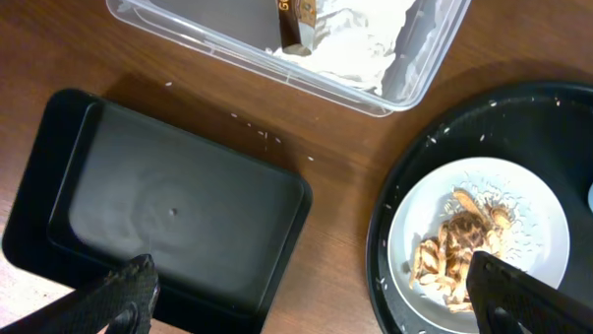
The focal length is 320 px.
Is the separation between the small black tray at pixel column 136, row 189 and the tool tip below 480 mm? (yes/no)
yes
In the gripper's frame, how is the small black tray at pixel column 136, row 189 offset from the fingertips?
left by 196 mm, down by 113 mm and forward by 225 mm
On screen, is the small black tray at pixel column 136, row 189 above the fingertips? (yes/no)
yes
